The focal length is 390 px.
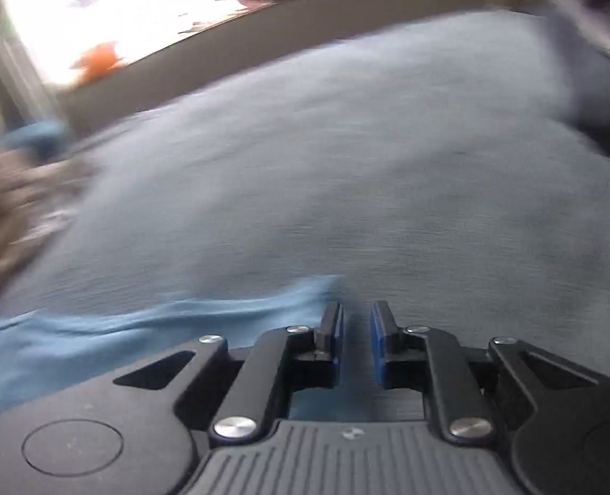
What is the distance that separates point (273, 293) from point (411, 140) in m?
0.20

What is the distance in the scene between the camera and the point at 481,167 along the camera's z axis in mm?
293

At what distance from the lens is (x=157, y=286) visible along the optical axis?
322 mm

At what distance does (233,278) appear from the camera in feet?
0.96

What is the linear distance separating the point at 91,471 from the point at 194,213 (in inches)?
14.44

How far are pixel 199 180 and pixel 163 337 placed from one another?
0.27m

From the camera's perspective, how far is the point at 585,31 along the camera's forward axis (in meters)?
0.19

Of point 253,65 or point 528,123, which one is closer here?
point 528,123

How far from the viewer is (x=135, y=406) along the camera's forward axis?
0.209 ft

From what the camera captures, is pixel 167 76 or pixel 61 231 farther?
pixel 167 76

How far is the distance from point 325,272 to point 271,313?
0.07 meters

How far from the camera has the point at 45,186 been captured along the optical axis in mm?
651

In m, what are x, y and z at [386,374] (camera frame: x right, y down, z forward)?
(0.019, 0.031, 0.094)

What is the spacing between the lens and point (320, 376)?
9.4cm

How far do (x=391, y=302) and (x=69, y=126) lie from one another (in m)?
2.00

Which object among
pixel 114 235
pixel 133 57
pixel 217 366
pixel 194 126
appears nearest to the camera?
pixel 217 366

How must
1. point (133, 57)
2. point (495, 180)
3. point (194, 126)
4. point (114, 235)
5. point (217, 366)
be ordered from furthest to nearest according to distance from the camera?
point (133, 57) > point (194, 126) > point (114, 235) > point (495, 180) > point (217, 366)

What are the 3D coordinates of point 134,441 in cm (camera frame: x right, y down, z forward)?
(-2.8, 3.1, 5.5)

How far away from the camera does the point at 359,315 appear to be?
21.0cm

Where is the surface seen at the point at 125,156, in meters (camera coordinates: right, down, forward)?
(-0.337, -0.163, 0.682)

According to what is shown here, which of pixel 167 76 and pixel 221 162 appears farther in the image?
pixel 167 76

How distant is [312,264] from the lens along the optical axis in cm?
27.5

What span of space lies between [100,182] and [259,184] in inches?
15.13
